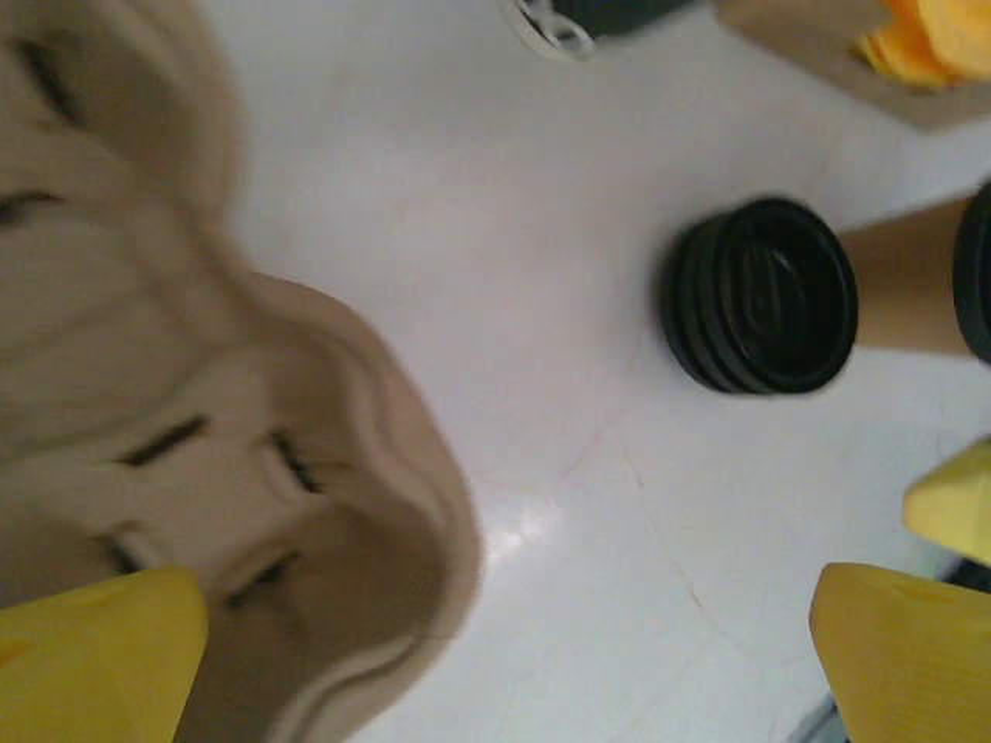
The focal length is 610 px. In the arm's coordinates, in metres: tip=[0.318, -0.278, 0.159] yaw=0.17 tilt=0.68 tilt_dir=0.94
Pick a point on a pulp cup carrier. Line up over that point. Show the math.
Pulp cup carrier: pixel (233, 465)
Spot straight below the gripper: (362, 506)
Gap right in the picture ~ -0.030 m
Gap up in the picture ~ 0.011 m
Picture right, in the arm's axes = (cos(yaw), sin(yaw)) = (cos(0.17), sin(0.17)) = (0.986, 0.169)
Picture up, in the arm's axes = (-sin(yaw), cos(yaw)) = (-0.169, 0.986)
Move = gap right * picture right + gap up * picture up = -0.030 * (0.986, 0.169) + 0.011 * (-0.169, 0.986) = (-0.031, 0.006) m
New position = tip + move = (0.318, -0.278) + (-0.031, 0.006) = (0.287, -0.272) m
Length of the move = sqrt((-0.031)**2 + 0.006**2) = 0.032 m
Lined up before the move (within 0.02 m)? 0.032 >= 0.02, so no
